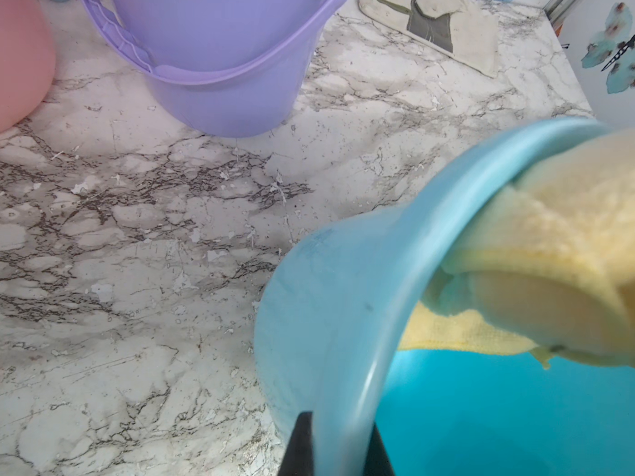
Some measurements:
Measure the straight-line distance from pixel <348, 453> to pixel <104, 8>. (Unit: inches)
11.5 inches.
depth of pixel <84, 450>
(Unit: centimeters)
21.4 centimeters.
